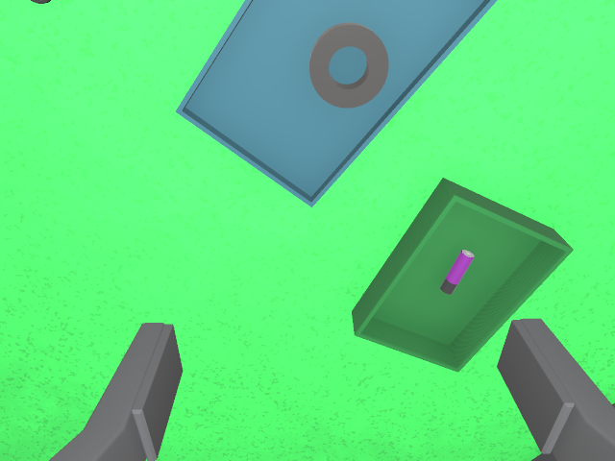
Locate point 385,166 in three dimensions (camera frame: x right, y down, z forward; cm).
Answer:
(7.3, -6.0, 40.0)

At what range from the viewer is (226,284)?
0.473 m

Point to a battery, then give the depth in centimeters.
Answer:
(456, 272), 44.2 centimeters

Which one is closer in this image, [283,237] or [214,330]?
[283,237]

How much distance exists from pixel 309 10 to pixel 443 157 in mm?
173

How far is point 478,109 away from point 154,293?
1.253 feet

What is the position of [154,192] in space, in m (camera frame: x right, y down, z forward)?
(-0.149, -0.037, 0.416)

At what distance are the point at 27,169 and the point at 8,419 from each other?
1.330 ft

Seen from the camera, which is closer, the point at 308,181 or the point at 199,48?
the point at 199,48

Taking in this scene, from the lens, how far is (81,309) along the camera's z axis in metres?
0.493

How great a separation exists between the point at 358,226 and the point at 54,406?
1.609ft

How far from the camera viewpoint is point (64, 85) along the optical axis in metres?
0.365

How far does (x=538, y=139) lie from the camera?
386 millimetres

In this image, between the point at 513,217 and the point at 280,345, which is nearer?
the point at 513,217

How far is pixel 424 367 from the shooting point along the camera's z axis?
537 mm

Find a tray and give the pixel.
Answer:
[281,99]

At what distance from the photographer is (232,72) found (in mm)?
355

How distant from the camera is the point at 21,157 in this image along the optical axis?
15.68 inches

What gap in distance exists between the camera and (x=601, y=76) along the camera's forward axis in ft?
1.172
